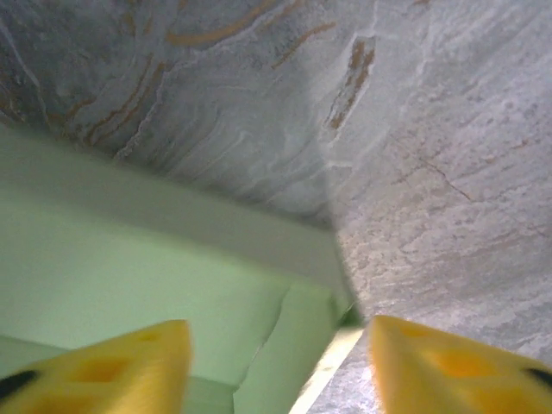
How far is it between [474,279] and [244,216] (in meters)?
0.080

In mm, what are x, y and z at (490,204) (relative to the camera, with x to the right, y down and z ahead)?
(62, -1, 97)

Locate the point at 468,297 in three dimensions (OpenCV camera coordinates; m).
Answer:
(0.068, 0.032, 0.118)

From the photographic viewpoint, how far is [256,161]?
0.344 feet

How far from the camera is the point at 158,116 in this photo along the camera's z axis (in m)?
0.103

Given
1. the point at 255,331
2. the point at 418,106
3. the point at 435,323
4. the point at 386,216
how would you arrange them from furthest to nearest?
the point at 255,331 > the point at 435,323 > the point at 386,216 > the point at 418,106

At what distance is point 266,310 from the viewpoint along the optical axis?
15.1 cm

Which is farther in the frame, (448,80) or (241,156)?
(241,156)

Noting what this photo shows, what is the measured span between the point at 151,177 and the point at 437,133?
0.089 m

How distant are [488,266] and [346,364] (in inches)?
3.16

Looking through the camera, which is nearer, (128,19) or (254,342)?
(128,19)

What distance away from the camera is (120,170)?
0.370ft

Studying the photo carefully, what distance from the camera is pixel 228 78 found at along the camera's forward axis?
0.092 m

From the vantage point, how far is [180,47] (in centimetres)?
9.0

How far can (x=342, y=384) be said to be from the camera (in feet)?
0.548

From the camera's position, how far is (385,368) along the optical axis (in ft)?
0.275

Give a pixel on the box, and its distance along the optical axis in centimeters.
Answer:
[155,276], 14.9 centimeters

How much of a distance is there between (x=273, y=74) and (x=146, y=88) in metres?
0.039
